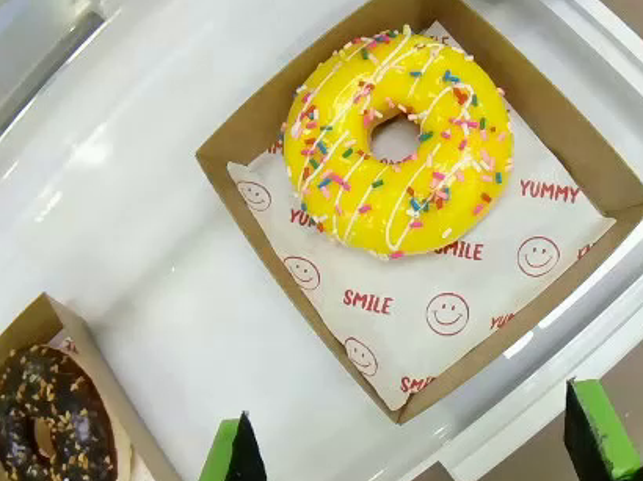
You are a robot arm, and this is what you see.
The width across the yellow donut seen at x=414, y=206 works out to 9.0 cm.
The width across the cardboard box seen at x=417, y=2 works out to 13.5 cm.
Straight-line distance, the chocolate donut seen at x=66, y=473 to the cardboard box seen at x=417, y=2: 27.3 cm.
